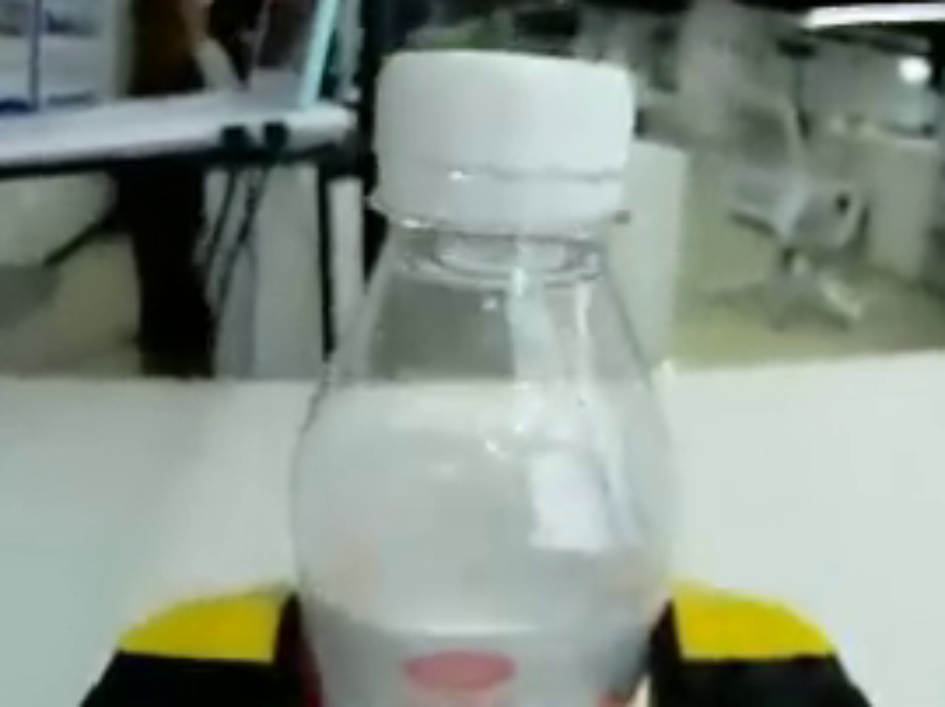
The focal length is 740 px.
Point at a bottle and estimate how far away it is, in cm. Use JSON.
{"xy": [484, 481], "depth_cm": 8.7}
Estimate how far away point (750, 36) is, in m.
4.96
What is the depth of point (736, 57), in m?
5.01
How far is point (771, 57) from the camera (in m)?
4.97
